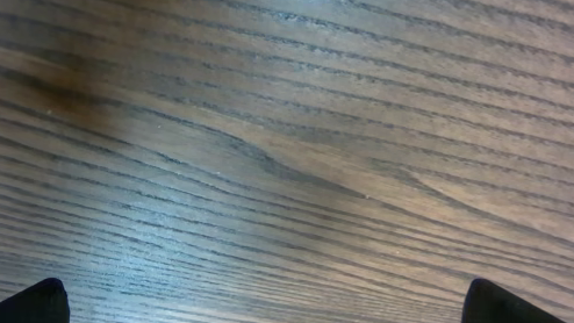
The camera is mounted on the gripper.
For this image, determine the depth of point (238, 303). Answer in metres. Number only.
0.158

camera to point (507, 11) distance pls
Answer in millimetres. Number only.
129

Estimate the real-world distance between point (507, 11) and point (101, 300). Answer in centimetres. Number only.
18.0

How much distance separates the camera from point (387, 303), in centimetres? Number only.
17.6

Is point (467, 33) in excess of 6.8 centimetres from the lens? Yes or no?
Yes

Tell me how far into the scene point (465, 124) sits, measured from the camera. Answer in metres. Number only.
0.144

